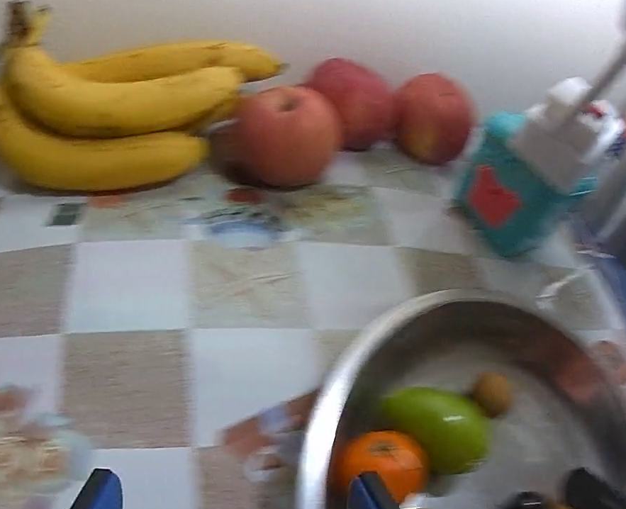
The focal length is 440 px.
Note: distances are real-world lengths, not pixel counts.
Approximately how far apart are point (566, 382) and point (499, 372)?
0.172 feet

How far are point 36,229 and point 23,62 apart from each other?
0.126 metres

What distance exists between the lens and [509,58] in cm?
40.9

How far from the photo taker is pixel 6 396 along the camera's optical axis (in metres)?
0.168

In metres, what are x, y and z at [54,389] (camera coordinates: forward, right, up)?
(0.178, -0.125, -0.062)

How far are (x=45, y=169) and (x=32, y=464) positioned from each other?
0.622 ft

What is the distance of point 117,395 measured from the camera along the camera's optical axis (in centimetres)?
18.4

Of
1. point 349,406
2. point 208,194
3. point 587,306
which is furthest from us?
point 587,306

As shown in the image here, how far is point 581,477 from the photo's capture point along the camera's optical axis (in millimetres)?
152

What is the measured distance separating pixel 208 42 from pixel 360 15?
14.9 centimetres

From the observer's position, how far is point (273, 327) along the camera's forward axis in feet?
0.751

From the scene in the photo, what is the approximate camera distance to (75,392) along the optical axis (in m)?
0.180

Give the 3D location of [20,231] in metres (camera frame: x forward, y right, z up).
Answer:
(0.234, -0.183, 0.024)

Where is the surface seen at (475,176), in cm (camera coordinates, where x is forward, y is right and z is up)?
(31.8, 12.5, 6.5)

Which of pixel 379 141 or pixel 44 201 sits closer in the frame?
pixel 44 201

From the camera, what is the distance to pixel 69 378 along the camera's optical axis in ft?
0.602

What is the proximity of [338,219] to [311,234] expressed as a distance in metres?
0.026

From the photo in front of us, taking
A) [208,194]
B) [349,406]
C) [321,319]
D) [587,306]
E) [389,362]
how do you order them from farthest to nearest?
1. [587,306]
2. [208,194]
3. [321,319]
4. [389,362]
5. [349,406]

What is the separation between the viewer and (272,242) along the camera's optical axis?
0.268 metres

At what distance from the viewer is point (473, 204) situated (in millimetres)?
328

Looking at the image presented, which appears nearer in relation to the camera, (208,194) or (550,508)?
(550,508)

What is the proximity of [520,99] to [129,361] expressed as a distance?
48.3 centimetres

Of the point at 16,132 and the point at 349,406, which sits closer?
the point at 349,406
